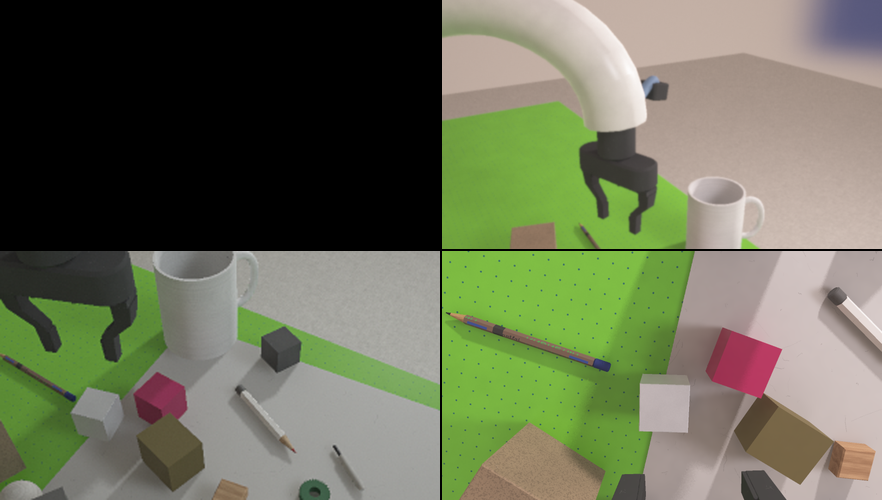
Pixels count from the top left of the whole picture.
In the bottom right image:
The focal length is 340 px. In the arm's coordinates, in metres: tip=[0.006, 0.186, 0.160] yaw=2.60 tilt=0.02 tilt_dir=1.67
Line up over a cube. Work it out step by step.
Cube: at (664, 403)
Spot straight below the gripper: (683, 422)
Error right in the picture ≈ -0.014 m
Error up in the picture ≈ 0.015 m
Picture right, in the arm's axes = (cos(yaw), sin(yaw)) = (cos(2.60), sin(2.60)) = (-0.857, 0.516)
Picture up, in the arm's axes = (-sin(yaw), cos(yaw)) = (-0.516, -0.857)
Move = error right · picture right + error up · picture up = -0.014 · (-0.857, 0.516) + 0.015 · (-0.516, -0.857) = (0.004, -0.020) m
Goal = tip + move = (0.006, 0.186) + (0.004, -0.020) = (0.010, 0.166) m
Length of the move = √(0.004² + (-0.020)²) = 0.02040 m
Lined up before the move (within 0.02 m)? 0.02040 ≥ 0.02, so no
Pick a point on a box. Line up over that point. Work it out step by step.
Box: at (535, 471)
Spot straight below the gripper: (683, 422)
Error right in the picture ≈ -0.103 m
Error up in the picture ≈ -0.026 m
Picture right, in the arm's axes = (cos(yaw), sin(yaw)) = (cos(2.60), sin(2.60)) = (-0.857, 0.516)
Picture up, in the arm's axes = (-sin(yaw), cos(yaw)) = (-0.516, -0.857)
Move = error right · picture right + error up · picture up = -0.103 · (-0.857, 0.516) + (-0.026) · (-0.516, -0.857) = (0.102, -0.031) m
Goal = tip + move = (0.006, 0.186) + (0.102, -0.031) = (0.108, 0.155) m
Length of the move = √(0.102² + (-0.031)²) = 0.107 m
Lined up before the move (within 0.02 m)? 0.107 ≥ 0.02, so no
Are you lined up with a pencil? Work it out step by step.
Pencil: at (532, 341)
Spot straight below the gripper: (683, 422)
Error right in the picture ≈ -0.115 m
Error up in the picture ≈ 0.059 m
Picture right, in the arm's axes = (cos(yaw), sin(yaw)) = (cos(2.60), sin(2.60)) = (-0.857, 0.516)
Picture up, in the arm's axes = (-sin(yaw), cos(yaw)) = (-0.516, -0.857)
Move = error right · picture right + error up · picture up = -0.115 · (-0.857, 0.516) + 0.059 · (-0.516, -0.857) = (0.068, -0.110) m
Goal = tip + move = (0.006, 0.186) + (0.068, -0.110) = (0.074, 0.076) m
Length of the move = √(0.068² + (-0.110)²) = 0.129 m
Lined up (within 0.02 m)? 0.129 ≥ 0.02, so no
